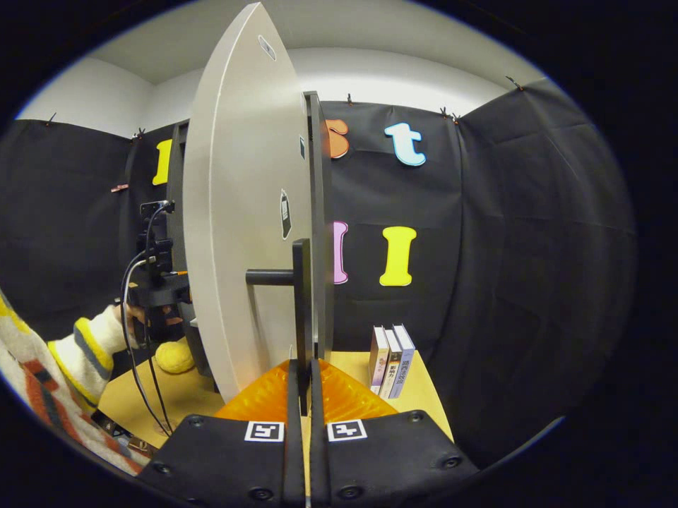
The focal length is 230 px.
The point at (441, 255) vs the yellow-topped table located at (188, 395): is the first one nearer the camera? No
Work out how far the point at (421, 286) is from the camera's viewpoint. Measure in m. Around 1.015 meters
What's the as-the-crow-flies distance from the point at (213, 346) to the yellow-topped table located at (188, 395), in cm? Around 82.1 centimeters
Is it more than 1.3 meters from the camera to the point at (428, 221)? No
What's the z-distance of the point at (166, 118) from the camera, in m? Around 0.830 meters
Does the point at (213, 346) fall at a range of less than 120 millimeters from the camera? Yes
